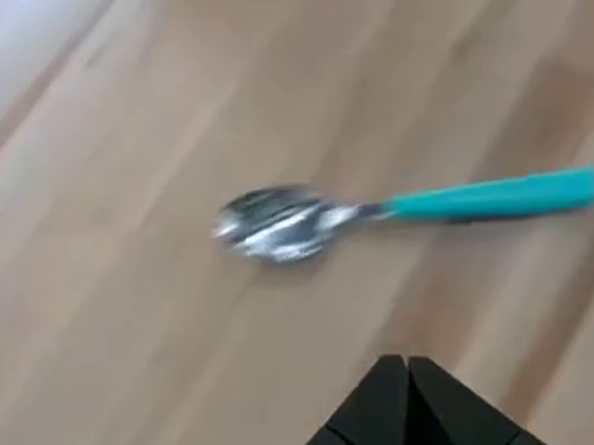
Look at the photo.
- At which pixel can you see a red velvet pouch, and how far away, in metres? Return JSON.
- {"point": null, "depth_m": null}
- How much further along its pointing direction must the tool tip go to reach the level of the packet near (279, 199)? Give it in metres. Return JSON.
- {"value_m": null}
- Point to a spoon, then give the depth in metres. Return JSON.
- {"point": [403, 208], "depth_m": 0.292}
